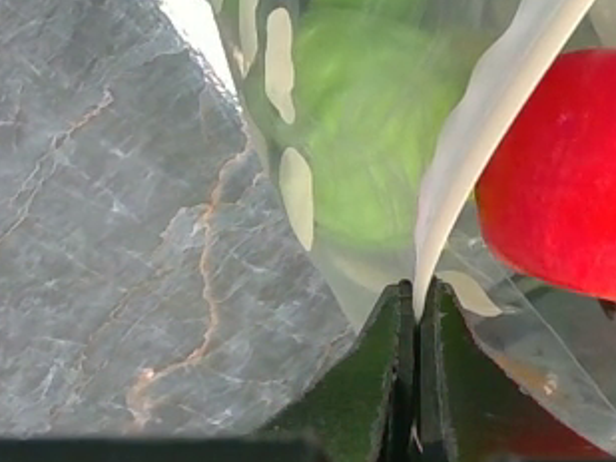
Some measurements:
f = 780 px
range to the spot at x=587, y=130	19.2 centimeters.
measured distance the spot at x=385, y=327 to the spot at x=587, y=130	10.2 centimeters.
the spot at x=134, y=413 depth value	42.2 centimeters.
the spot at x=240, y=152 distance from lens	36.2 centimeters.
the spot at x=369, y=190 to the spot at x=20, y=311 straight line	23.6 centimeters.
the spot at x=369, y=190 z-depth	21.4 centimeters.
